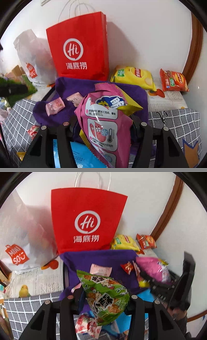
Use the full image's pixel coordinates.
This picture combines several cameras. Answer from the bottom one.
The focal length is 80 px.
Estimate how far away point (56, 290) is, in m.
0.218
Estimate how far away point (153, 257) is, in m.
0.192
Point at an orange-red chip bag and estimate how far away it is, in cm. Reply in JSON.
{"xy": [146, 241], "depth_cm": 47.9}
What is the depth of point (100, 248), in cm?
33.4
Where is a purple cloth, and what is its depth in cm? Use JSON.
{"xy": [103, 258], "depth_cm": 33.9}
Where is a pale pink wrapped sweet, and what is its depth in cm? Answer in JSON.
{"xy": [100, 268], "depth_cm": 28.9}
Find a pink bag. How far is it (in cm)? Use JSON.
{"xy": [152, 267], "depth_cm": 17.5}
